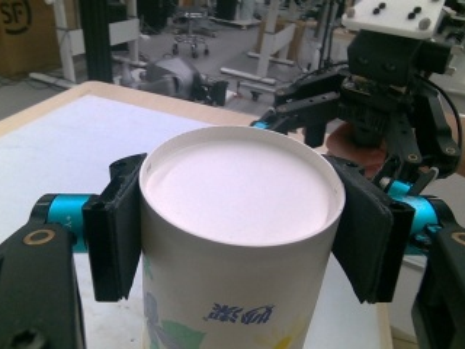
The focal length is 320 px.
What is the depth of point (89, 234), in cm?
7.6
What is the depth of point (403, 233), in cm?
7.3
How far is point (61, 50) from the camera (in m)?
2.039
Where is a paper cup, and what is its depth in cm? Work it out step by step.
Pixel: (241, 191)
Edge pixels: (143, 237), (333, 237)
Size in the image = 333 − 143 = 190 px
Actual size ≈ 5.0 cm
Distance = focal length × actual size ÷ size in the image = 320 × 5.0 ÷ 190 = 8.4 cm
